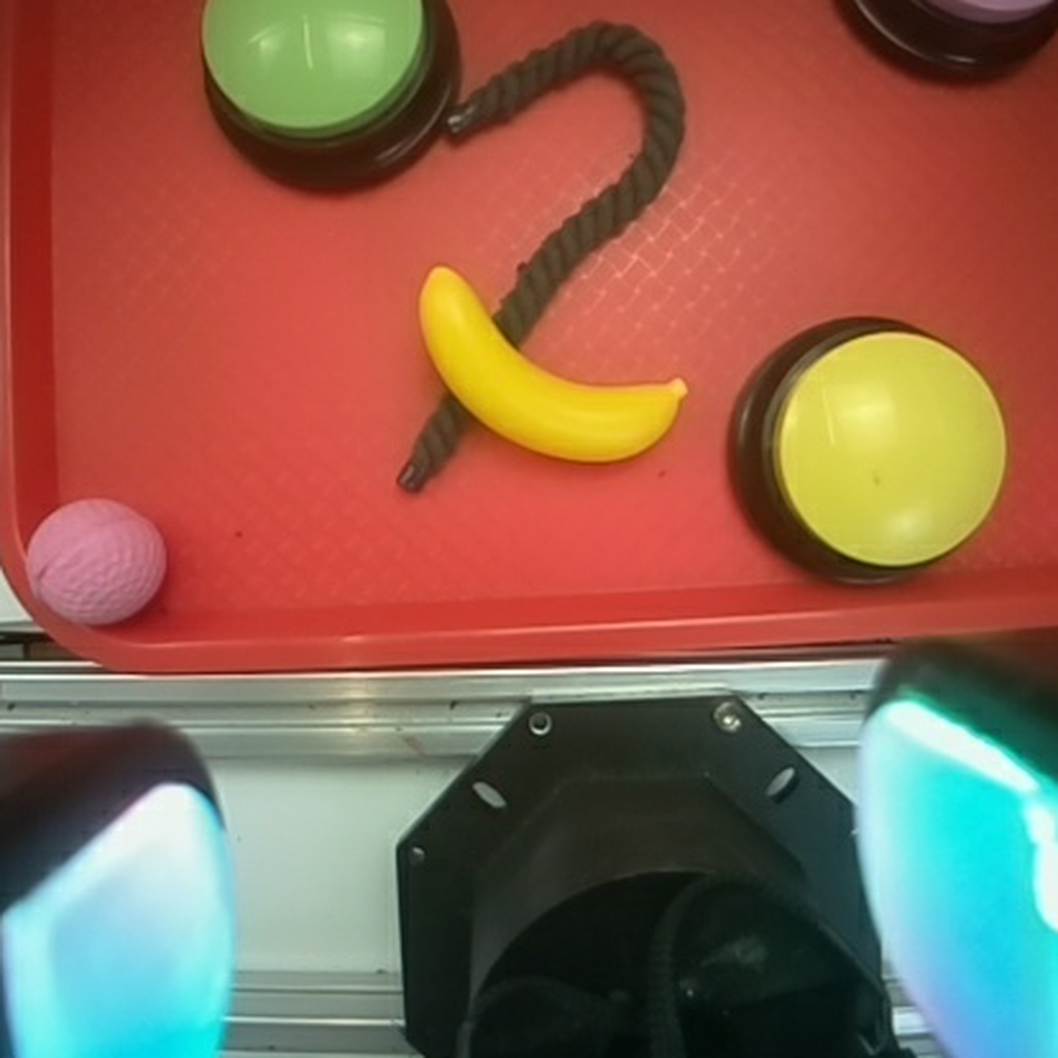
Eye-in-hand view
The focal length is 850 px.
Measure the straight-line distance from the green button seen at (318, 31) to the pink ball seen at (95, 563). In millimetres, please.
The distance is about 174 mm.
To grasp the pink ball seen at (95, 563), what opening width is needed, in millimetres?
Something like 39 mm.
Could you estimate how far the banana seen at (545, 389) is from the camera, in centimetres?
Estimated at 25.9 cm.
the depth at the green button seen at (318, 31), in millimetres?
The depth is 252 mm.
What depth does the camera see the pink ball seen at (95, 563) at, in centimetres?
It's roughly 24.8 cm from the lens.
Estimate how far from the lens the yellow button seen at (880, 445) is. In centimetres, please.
It's about 24.9 cm away.
